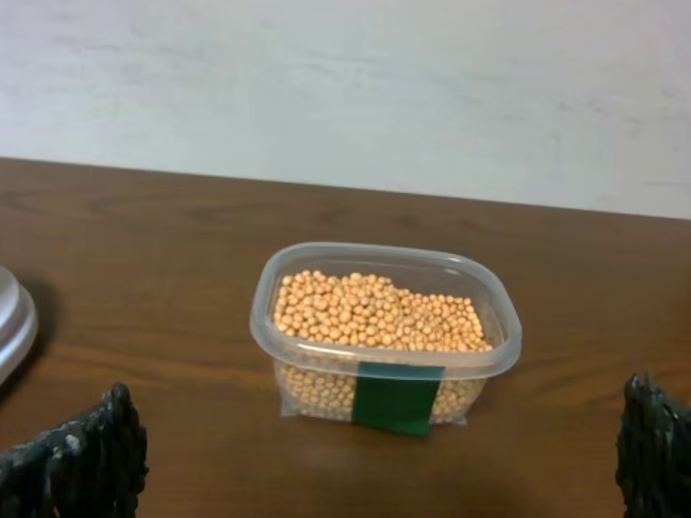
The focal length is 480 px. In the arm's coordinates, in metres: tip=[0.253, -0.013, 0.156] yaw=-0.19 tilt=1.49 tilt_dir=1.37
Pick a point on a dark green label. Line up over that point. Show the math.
Dark green label: at (395, 401)
Where the gripper would land: below the picture
Error right in the picture ≈ 0.024 m
Error up in the picture ≈ 0.136 m
Picture right, in the arm's axes = (cos(yaw), sin(yaw)) = (cos(-0.19), sin(-0.19)) = (0.982, -0.189)
Picture up, in the arm's axes = (-sin(yaw), cos(yaw)) = (0.189, 0.982)
Move = error right × picture right + error up × picture up = 0.024 × (0.982, -0.189) + 0.136 × (0.189, 0.982) = (0.049, 0.129) m
Goal = tip + move = (0.253, -0.013) + (0.049, 0.129) = (0.302, 0.116) m
Distance to move = √(0.049² + 0.129²) = 0.138 m
Lined up before moving (within 0.02 m)? 0.138 ≥ 0.02, so no
